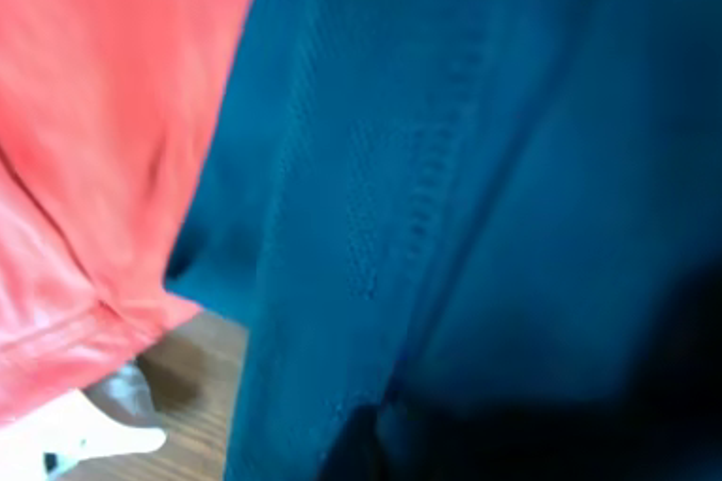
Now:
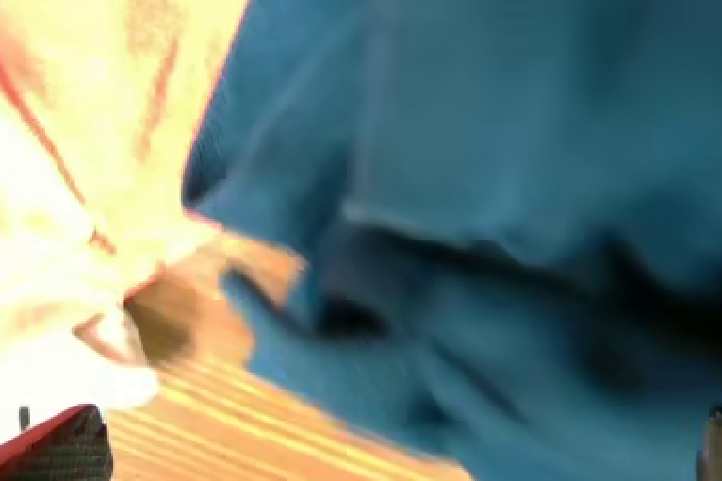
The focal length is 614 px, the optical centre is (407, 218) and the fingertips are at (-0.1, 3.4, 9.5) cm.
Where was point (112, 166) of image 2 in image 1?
[112, 246]
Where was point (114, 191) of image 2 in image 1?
[115, 266]
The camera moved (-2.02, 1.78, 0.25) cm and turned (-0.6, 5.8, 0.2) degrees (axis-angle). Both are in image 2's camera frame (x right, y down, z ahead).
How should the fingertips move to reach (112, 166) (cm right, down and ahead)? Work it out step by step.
In image 1: (112, 246)
Lens distortion: small
Corrected for the turn = (112, 246) rotated by (0.6, -5.8, -0.2) degrees = (32, 242)
Parallax in x = 32 − 112 = -80 px
Pixels from centre = 32 − 407 = -375 px
Depth = (focal length × move right − pixels from centre × move ahead) ÷ parallax = (614 × (-2.02) − (-375) × 0.25) ÷ (-80) = (-1240.28 − (-93.75)) ÷ (-80) = -1146.53 ÷ (-80) = 14.3 cm
Right of the camera = (x − centre x) × depth ÷ focal length = (112 − 407) × 14.3 ÷ 614 = -6.9 cm
Down from the camera = (y − centre y) × depth ÷ focal length = (166 − 218) × 14.3 ÷ 614 = -1.2 cm
From the fingertips = (right, down, depth) − fingertips = (-6.9, -1.2, 14.3) − (-0.1, 3.4, 9.5) = (-6.8, -4.6, 4.8) cm
Between the fingers? no
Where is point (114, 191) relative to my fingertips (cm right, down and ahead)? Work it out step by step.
In image 1: (115, 266)
Lens distortion: small
Corrected for the turn = (115, 266) rotated by (0.6, -5.8, -0.2) degrees = (35, 263)
Parallax in x = 35 − 114 = -79 px
Pixels from centre = 35 − 407 = -372 px
Depth = (focal length × move right − pixels from centre × move ahead) ÷ parallax = (614 × (-2.02) − (-372) × 0.25) ÷ (-79) = (-1240.28 − (-93)) ÷ (-79) = -1147.28 ÷ (-79) = 14.5 cm
Right of the camera = (x − centre x) × depth ÷ focal length = (114 − 407) × 14.5 ÷ 614 = -6.9 cm
Down from the camera = (y − centre y) × depth ÷ focal length = (191 − 218) × 14.5 ÷ 614 = -0.6 cm
From the fingertips = (right, down, depth) − fingertips = (-6.9, -0.6, 14.5) − (-0.1, 3.4, 9.5) = (-6.8, -4.0, 5.0) cm
Between the fingers? no
